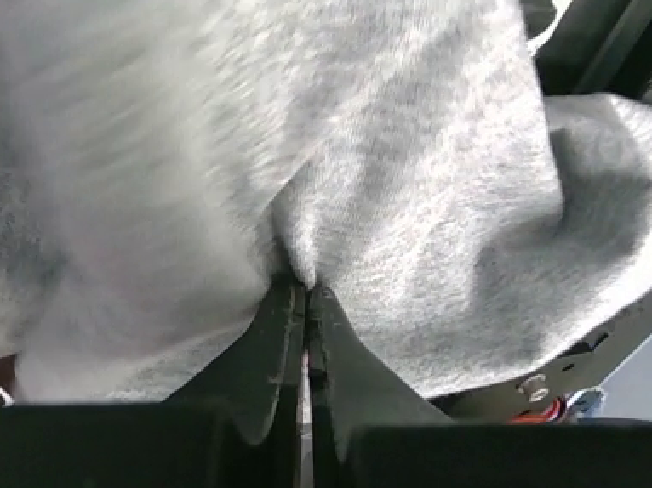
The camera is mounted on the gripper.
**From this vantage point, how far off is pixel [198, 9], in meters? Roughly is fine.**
It's about 0.10 m away.

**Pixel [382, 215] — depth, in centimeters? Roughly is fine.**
Around 14 cm.

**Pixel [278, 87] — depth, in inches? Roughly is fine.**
The camera is 5 in from pixel [278, 87].

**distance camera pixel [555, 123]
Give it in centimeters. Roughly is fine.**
It's roughly 16 cm from the lens.

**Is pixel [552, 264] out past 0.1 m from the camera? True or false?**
true

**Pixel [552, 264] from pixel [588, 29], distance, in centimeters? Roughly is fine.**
Close to 6 cm.

